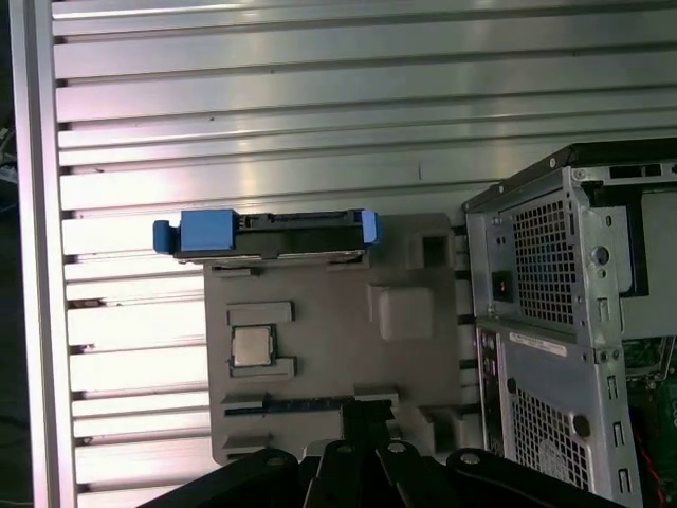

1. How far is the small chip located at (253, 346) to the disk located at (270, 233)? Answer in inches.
About 6.4 inches
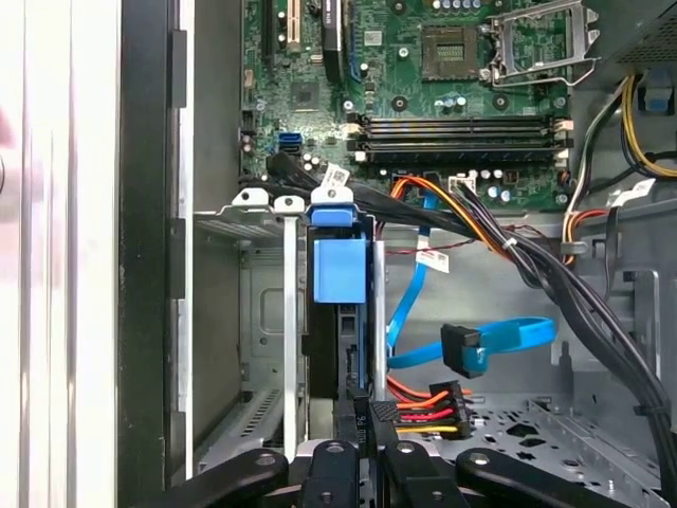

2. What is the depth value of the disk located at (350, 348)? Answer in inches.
About 7.0 inches
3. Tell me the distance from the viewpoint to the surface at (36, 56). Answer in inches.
About 13.8 inches
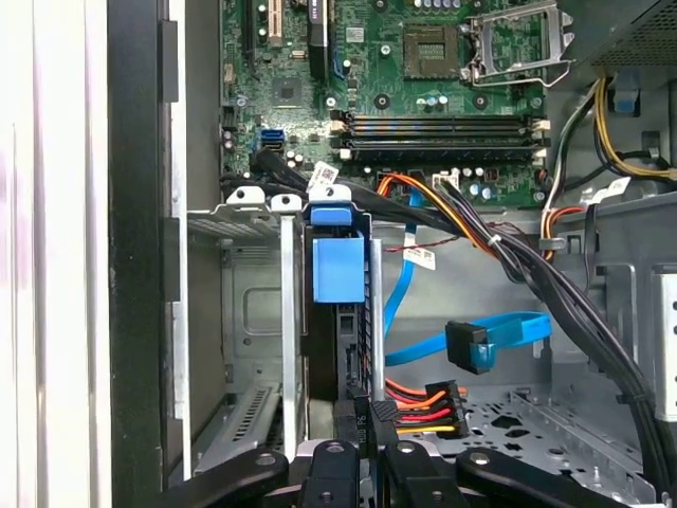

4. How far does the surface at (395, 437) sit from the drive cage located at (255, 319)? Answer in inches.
About 8.3 inches
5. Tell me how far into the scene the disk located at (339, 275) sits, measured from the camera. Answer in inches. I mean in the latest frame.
About 6.7 inches
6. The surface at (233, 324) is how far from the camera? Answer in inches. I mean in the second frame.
About 12.0 inches
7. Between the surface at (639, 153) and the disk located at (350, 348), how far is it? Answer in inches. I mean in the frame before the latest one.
About 9.6 inches
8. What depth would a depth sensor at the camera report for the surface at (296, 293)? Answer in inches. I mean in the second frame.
About 7.1 inches
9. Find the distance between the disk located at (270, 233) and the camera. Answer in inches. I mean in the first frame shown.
About 8.6 inches
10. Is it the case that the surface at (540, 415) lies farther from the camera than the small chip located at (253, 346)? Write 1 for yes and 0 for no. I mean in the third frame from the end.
0
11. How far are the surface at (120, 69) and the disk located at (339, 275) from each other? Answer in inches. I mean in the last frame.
About 4.4 inches
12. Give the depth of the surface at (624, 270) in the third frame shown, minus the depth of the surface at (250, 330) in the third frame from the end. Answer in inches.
-4.6 inches
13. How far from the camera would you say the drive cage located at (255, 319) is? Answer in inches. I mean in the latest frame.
About 12.7 inches
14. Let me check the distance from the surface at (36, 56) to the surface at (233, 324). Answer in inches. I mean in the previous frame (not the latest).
About 11.3 inches
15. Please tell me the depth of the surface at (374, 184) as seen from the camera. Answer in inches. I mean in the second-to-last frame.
About 12.4 inches
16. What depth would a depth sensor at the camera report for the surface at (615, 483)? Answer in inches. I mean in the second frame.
About 7.9 inches
